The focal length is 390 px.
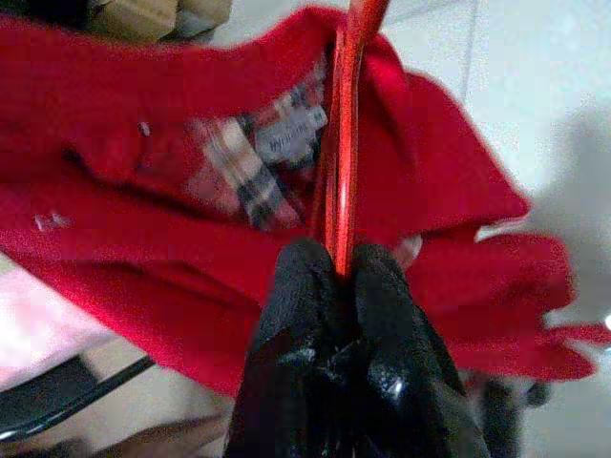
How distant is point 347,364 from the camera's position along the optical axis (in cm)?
6.1

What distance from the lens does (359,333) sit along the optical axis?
0.066 metres

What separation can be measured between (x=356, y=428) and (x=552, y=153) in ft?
2.519

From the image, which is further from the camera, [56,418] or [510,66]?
[510,66]

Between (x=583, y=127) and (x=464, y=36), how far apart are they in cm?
29.8

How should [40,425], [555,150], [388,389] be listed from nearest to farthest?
[388,389]
[40,425]
[555,150]

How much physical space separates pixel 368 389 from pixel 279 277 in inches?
1.06

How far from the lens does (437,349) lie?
6.4 centimetres

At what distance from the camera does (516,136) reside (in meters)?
0.715

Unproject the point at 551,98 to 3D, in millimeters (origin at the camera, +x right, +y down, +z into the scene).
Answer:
(441, -226, 684)

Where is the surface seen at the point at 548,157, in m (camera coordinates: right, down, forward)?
(0.432, -0.119, 0.679)

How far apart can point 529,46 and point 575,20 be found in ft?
0.237

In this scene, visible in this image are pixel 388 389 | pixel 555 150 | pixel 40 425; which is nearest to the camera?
pixel 388 389

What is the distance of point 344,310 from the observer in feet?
0.234

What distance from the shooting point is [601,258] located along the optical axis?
24.30 inches

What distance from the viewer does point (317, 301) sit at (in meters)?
0.068

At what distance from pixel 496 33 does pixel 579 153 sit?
285 millimetres

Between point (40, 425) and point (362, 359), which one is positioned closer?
point (362, 359)

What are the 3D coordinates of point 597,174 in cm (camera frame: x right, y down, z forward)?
(48.4, -8.4, 63.3)

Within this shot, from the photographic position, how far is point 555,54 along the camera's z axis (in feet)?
2.243

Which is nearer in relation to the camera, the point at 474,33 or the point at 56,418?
the point at 56,418

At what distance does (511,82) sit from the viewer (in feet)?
2.386

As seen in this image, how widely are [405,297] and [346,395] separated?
21 millimetres
